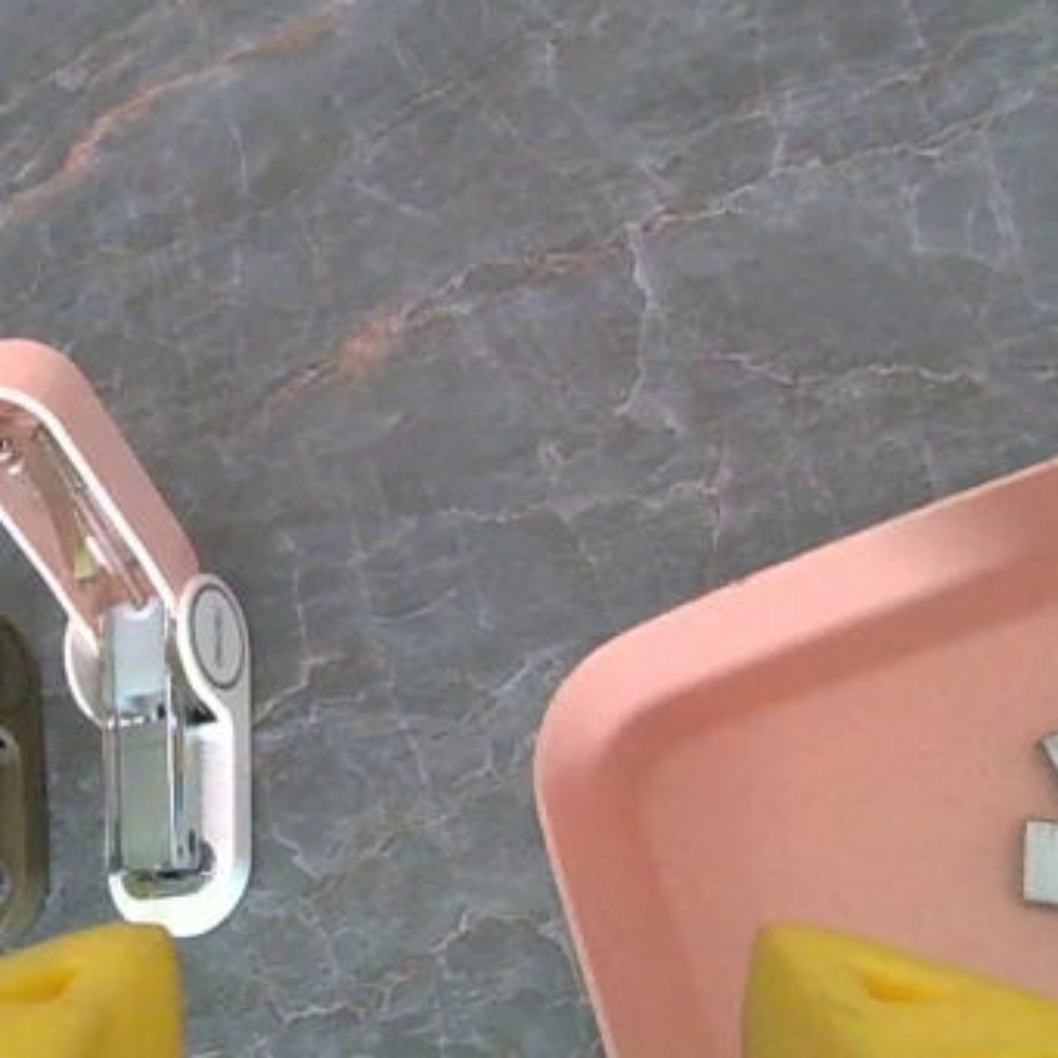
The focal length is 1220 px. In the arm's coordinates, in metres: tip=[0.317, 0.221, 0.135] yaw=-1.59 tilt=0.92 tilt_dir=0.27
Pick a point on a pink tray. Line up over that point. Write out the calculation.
Pink tray: at (808, 746)
Spot straight below the gripper: (694, 1022)
Gap right in the image ≈ 0.019 m
Gap up in the image ≈ 0.043 m
Image right, in the arm's axes = (cos(yaw), sin(yaw)) = (cos(-1.59), sin(-1.59)) = (-0.019, -1.000)
Image up, in the arm's axes = (-sin(yaw), cos(yaw)) = (1.000, -0.019)
Move = gap right · image right + gap up · image up = 0.019 · (-0.019, -1.000) + 0.043 · (1.000, -0.019) = (0.043, -0.020) m
Target = tip + move = (0.317, 0.221) + (0.043, -0.020) = (0.360, 0.201) m
Distance to move = √(0.043² + (-0.020)²) = 0.047 m
Lined up before the move (within 0.02 m)? 0.047 ≥ 0.02, so no
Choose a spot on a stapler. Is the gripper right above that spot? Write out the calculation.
Stapler: at (159, 662)
Spot straight below the gripper: (694, 1022)
Gap right in the image ≈ -0.096 m
Gap up in the image ≈ 0.064 m
Image right, in the arm's axes = (cos(yaw), sin(yaw)) = (cos(-1.59), sin(-1.59)) = (-0.019, -1.000)
Image up, in the arm's axes = (-sin(yaw), cos(yaw)) = (1.000, -0.019)
Move = gap right · image right + gap up · image up = -0.096 · (-0.019, -1.000) + 0.064 · (1.000, -0.019) = (0.066, 0.095) m
Target = tip + move = (0.317, 0.221) + (0.066, 0.095) = (0.383, 0.316) m
Distance to move = √(0.066² + 0.095²) = 0.116 m
Lined up (within 0.02 m)? 0.116 ≥ 0.02, so no
